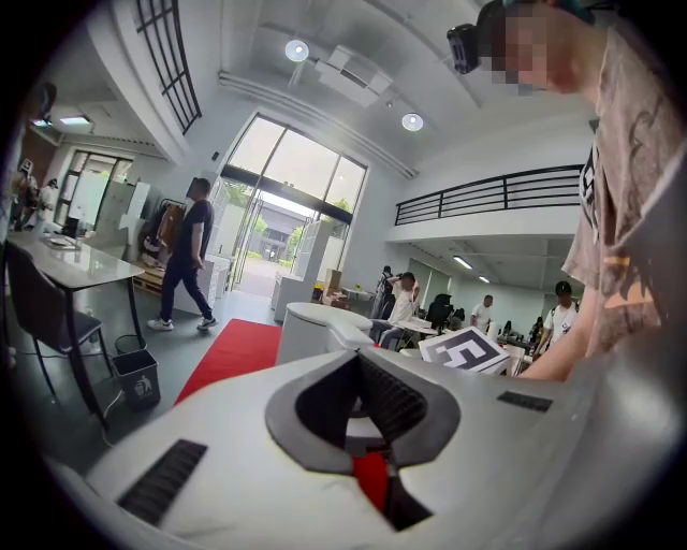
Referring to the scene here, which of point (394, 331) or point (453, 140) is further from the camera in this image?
point (453, 140)

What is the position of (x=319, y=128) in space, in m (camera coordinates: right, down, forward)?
(-0.775, -3.485, 3.121)

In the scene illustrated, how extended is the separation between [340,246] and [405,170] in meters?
2.975

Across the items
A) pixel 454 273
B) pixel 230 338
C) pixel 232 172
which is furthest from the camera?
pixel 454 273

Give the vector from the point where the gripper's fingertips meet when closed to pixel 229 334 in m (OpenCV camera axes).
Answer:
(-0.404, 0.150, 0.324)

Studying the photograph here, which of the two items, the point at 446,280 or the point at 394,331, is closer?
the point at 394,331

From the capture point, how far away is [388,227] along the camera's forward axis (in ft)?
14.367

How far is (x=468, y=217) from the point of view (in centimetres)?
248.8

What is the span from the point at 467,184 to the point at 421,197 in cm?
121.5

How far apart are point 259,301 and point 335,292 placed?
1581 mm

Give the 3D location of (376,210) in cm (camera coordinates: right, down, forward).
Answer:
(66.6, -166.6, 415.1)

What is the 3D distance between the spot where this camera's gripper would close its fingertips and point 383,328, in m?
2.068

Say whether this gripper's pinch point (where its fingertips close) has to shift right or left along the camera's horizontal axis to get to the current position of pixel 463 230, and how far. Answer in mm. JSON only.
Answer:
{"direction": "right", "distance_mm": 2014}

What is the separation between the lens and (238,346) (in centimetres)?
40.1

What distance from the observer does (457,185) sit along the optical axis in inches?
115.72

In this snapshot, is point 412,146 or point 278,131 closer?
point 278,131

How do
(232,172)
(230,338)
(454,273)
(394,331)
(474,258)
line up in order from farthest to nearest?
1. (454,273)
2. (474,258)
3. (232,172)
4. (394,331)
5. (230,338)

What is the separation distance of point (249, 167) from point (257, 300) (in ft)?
9.578

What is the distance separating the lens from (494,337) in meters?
1.506

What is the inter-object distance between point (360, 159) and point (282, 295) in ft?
12.876

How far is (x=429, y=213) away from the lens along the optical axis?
137.16 inches

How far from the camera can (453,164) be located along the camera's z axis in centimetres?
308.9

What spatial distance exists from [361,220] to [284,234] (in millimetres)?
1902

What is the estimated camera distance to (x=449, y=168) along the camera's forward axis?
10.450ft

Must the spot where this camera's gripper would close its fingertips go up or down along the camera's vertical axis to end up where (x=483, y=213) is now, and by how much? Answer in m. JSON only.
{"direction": "up", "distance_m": 1.065}

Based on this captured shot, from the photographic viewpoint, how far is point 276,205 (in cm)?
344.7

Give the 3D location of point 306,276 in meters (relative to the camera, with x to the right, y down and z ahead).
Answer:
(-0.745, 0.074, 2.631)
